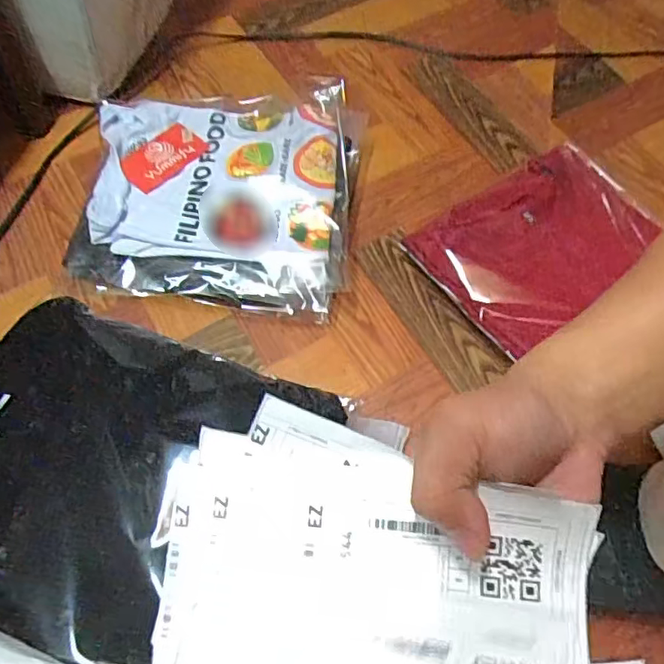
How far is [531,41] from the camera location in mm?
782

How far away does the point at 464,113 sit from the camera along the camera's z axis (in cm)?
71.6

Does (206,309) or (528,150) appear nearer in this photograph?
(206,309)

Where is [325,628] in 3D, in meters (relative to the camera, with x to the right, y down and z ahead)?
(-0.003, 0.118, 0.236)

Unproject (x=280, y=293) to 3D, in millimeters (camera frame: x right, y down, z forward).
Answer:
(-48, -36, 550)

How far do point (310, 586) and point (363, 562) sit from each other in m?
0.024

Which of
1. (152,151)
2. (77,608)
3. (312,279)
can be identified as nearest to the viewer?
(77,608)

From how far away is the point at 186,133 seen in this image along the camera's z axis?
62.0cm

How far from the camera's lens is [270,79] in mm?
729

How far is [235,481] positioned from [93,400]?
0.234 meters

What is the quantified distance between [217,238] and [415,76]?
36.5 centimetres

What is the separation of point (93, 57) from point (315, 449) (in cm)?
59.3

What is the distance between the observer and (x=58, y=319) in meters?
0.487

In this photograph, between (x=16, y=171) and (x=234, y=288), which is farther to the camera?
(x=16, y=171)

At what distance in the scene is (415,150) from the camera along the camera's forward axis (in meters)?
0.681

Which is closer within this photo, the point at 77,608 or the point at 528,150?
the point at 77,608

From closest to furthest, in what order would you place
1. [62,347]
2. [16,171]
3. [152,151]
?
[62,347]
[152,151]
[16,171]

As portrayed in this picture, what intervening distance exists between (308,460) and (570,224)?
443 mm

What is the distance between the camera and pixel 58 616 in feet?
1.158

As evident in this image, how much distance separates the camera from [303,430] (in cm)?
24.8

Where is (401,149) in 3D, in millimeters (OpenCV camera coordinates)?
(80, -209, 678)

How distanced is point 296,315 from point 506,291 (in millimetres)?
200

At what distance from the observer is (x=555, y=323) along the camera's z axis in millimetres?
527
